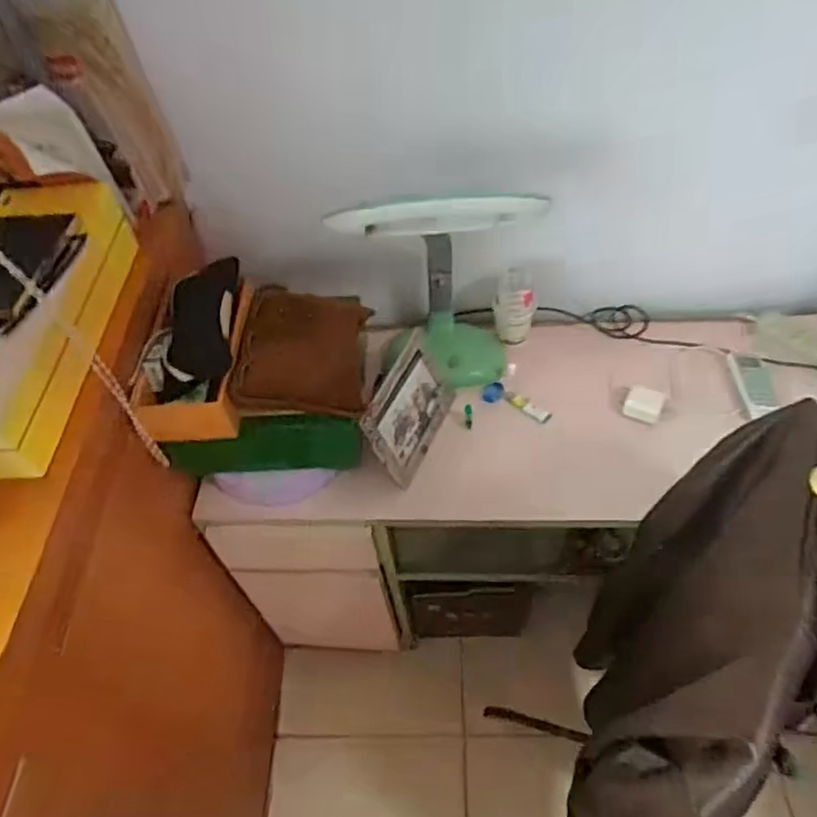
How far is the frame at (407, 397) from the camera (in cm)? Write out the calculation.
Edges: (419, 328), (401, 487)
True size ≈ 24.2 cm
Apparent size = √((419 − 401)² + (487 − 328)²) = 160 px
Focal length ≈ 630 px
Distance from the camera = focal length × true size / apparent size = 630 × 24.2 / 160 = 95.3 cm
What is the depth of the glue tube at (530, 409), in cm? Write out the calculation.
Edges: (504, 393), (549, 420)
True size ≈ 8.3 cm
Apparent size = √((549 − 504)² + (420 − 393)²) = 52 px
Distance from the camera = focal length × true size / apparent size = 630 × 8.3 / 52 = 100.6 cm
